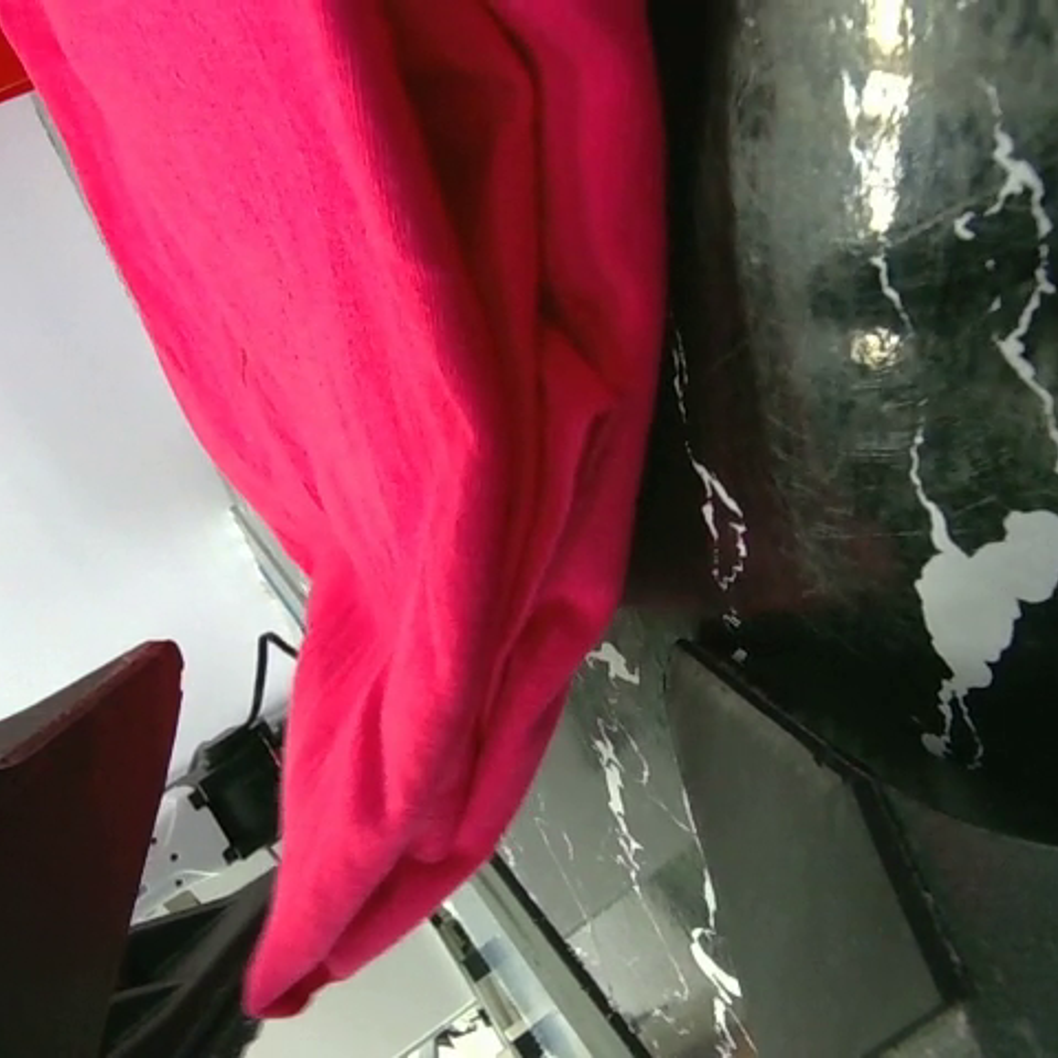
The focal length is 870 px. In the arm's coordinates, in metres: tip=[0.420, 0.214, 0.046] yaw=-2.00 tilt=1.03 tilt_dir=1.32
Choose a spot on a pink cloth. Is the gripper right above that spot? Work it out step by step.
Pink cloth: pixel (382, 210)
Where the gripper would land: (600, 548)
Gap right in the picture ≈ -0.018 m
Gap up in the picture ≈ 0.074 m
Picture right, in the arm's axes = (cos(yaw), sin(yaw)) = (cos(-2.00), sin(-2.00)) = (-0.416, -0.909)
Picture up, in the arm's axes = (-sin(yaw), cos(yaw)) = (0.909, -0.416)
Move = gap right · picture right + gap up · picture up = -0.018 · (-0.416, -0.909) + 0.074 · (0.909, -0.416) = (0.075, -0.014) m
New position = tip + move = (0.420, 0.214) + (0.075, -0.014) = (0.495, 0.200) m
Distance to move = √(0.075² + (-0.014)²) = 0.076 m
Lined up (within 0.02 m)? 0.076 ≥ 0.02, so no
